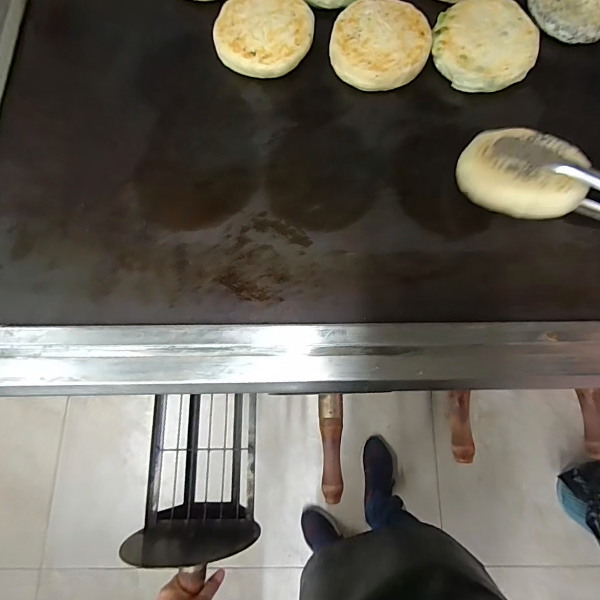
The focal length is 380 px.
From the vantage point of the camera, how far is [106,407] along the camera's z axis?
1.380 metres

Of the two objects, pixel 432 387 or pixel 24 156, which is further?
pixel 24 156

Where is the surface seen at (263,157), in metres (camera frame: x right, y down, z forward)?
(-0.041, -0.166, 0.436)

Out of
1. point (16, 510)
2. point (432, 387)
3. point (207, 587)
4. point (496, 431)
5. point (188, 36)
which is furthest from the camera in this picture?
point (16, 510)

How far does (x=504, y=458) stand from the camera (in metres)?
1.174

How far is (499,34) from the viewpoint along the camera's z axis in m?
0.416

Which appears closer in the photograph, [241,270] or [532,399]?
[241,270]

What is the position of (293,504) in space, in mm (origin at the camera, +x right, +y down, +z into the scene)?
(-14, 642, 1250)

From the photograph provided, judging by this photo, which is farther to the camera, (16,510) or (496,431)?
(16,510)

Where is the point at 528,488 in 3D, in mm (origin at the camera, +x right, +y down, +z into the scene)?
(705, 577, 1159)

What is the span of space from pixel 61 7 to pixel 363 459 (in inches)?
50.11

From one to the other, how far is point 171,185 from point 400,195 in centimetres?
25.9

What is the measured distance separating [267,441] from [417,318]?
104.7 cm

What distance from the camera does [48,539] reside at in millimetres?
1328

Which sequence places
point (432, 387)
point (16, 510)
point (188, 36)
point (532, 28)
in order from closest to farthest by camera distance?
point (432, 387), point (532, 28), point (188, 36), point (16, 510)

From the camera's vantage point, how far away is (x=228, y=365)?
0.392 m

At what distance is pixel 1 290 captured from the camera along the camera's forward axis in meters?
0.426

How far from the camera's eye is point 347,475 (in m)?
1.236

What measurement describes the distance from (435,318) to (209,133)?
1.112 ft

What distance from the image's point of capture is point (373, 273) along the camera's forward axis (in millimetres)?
399

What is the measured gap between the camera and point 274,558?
1.224m

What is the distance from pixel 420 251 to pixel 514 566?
1.235 m

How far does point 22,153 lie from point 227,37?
0.911 feet
